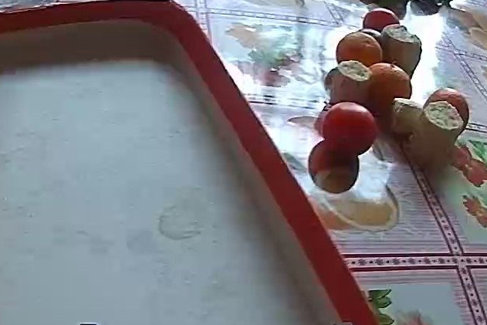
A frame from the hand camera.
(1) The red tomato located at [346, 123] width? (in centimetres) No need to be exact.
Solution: Around 3 cm
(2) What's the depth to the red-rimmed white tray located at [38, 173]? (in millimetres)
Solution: Around 225 mm
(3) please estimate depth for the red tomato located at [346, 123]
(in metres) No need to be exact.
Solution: Around 0.25 m
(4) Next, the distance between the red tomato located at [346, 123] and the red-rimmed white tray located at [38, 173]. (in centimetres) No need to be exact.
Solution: Around 17 cm
